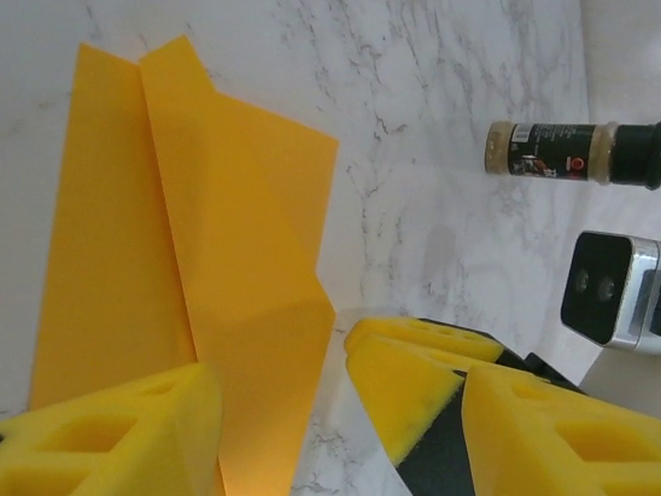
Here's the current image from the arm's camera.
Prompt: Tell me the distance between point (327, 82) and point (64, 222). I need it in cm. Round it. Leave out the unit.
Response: 10

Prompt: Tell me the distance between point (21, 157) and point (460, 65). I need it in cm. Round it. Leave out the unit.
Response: 23

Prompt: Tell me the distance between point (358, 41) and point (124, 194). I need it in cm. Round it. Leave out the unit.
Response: 11

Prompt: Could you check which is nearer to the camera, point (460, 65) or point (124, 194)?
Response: point (124, 194)

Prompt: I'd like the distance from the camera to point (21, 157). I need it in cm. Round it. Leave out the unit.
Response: 10

